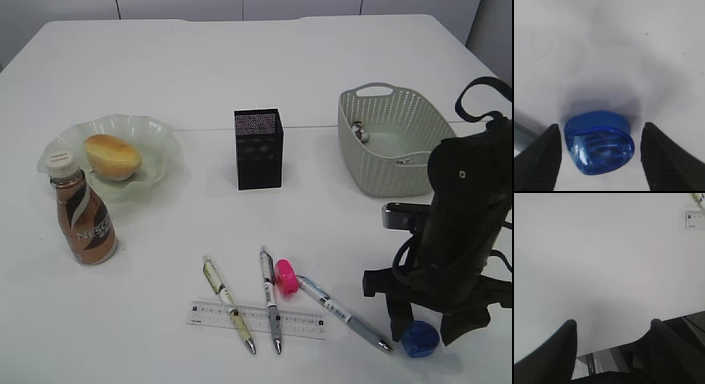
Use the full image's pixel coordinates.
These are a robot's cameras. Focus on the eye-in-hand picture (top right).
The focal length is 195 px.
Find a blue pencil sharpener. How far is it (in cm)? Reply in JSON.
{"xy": [598, 140], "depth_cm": 10.5}
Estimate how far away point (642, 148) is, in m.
0.116
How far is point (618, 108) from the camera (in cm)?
12.2
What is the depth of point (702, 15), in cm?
9.9
